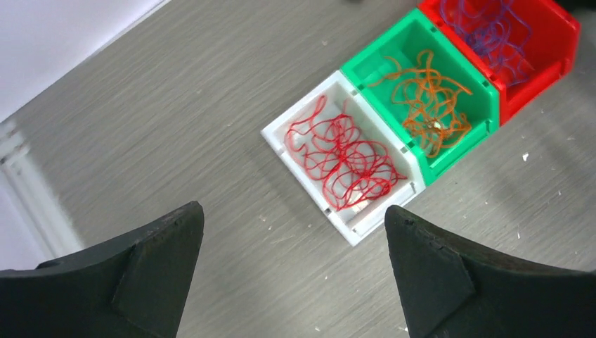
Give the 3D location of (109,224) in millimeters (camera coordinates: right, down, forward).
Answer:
(-281, 80, 451)

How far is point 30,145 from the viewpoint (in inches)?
18.78

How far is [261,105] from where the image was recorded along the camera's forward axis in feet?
1.47

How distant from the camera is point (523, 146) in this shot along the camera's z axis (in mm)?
411

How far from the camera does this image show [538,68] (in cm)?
41.1

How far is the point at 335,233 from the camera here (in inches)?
16.55

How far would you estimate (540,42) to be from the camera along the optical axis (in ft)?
1.27

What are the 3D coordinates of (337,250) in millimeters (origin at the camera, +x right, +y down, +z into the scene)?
(55, 109, 418)

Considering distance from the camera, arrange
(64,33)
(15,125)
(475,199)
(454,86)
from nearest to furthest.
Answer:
1. (454,86)
2. (475,199)
3. (64,33)
4. (15,125)

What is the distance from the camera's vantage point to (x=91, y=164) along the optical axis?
464mm

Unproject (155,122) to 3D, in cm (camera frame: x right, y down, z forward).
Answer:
(-21.7, -7.4, 46.1)

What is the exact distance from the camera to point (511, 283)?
0.06 metres

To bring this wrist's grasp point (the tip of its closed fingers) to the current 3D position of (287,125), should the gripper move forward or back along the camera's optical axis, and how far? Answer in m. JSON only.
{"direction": "forward", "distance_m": 0.220}

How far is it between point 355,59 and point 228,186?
24.2cm

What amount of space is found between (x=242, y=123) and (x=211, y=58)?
11.5cm

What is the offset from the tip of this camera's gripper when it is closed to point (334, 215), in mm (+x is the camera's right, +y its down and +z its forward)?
(45, 33, 198)

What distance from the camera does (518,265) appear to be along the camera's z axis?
7.1 centimetres

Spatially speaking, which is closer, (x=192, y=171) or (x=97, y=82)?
(x=192, y=171)

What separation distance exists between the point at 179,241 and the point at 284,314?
34.3 cm

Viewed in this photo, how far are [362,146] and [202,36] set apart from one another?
298 millimetres

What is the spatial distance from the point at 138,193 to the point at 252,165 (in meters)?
0.18

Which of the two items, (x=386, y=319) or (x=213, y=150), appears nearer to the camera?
(x=386, y=319)

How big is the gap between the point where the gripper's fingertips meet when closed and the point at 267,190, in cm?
28.9

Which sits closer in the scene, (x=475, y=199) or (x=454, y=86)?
(x=454, y=86)

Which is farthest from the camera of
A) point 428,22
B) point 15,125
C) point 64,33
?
point 15,125

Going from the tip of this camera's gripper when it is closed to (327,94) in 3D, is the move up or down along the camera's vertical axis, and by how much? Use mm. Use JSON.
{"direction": "up", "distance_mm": 111}

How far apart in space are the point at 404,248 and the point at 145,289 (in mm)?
93
